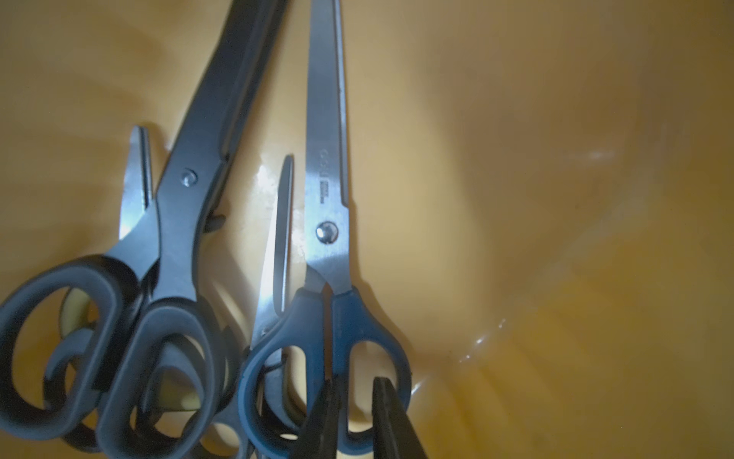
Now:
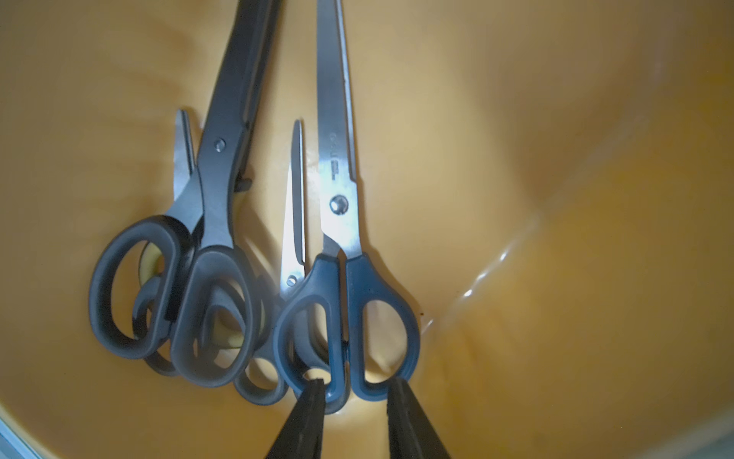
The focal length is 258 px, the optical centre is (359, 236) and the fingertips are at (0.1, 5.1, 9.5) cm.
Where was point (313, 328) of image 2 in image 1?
[288, 388]
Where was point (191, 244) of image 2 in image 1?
[139, 292]
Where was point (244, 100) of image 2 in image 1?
[226, 126]
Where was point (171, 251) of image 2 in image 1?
[109, 303]
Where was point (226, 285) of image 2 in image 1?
[182, 341]
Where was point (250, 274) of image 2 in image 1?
[215, 328]
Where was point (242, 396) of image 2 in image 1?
out of view
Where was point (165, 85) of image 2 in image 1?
[125, 99]
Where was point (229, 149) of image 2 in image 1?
[201, 184]
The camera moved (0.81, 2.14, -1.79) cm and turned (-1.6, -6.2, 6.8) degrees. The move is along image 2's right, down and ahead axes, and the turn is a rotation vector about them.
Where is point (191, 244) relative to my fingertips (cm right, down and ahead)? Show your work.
Same point in image 1: (139, 292)
Lens distortion: small
Without the rotation = (139, 292) rotated by (1.6, 6.2, -6.8) degrees = (191, 302)
Parallax in y = 302 - 244 = 58 px
Pixels from centre = 302 - 236 = 66 px
Depth = (focal length * move down - pixels from centre * move ahead) / parallax = (258 * 2.14 - 66 * (-1.79)) / 58 = (552.12 - (-118.14)) / 58 = 670.26 / 58 = 11.6 cm
Right of the camera = (x - centre x) * depth / focal length = (191 - 359) * 11.6 / 258 = -7.6 cm
Down from the camera = (y - centre y) * depth / focal length = (244 - 236) * 11.6 / 258 = 0.4 cm
From the fingertips = (right, down, depth) - fingertips = (-7.6, 0.4, 11.6) - (0.1, 5.1, 9.5) = (-7.7, -4.7, 2.1) cm
Between the fingers? no
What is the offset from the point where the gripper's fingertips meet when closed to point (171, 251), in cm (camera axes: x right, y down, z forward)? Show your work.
Same point in image 1: (109, 303)
Lens distortion: small
Without the rotation = (109, 303) rotated by (1.6, 6.2, -6.8) degrees = (168, 315)
Parallax in y = 315 - 251 = 64 px
Pixels from centre = 315 - 236 = 79 px
Depth = (focal length * move down - pixels from centre * move ahead) / parallax = (258 * 2.14 - 79 * (-1.79)) / 64 = (552.12 - (-141.41)) / 64 = 693.53 / 64 = 10.8 cm
Right of the camera = (x - centre x) * depth / focal length = (171 - 359) * 10.8 / 258 = -7.9 cm
Down from the camera = (y - centre y) * depth / focal length = (251 - 236) * 10.8 / 258 = 0.6 cm
From the fingertips = (right, down, depth) - fingertips = (-7.9, 0.6, 10.8) - (0.1, 5.1, 9.5) = (-8.0, -4.5, 1.3) cm
Between the fingers? no
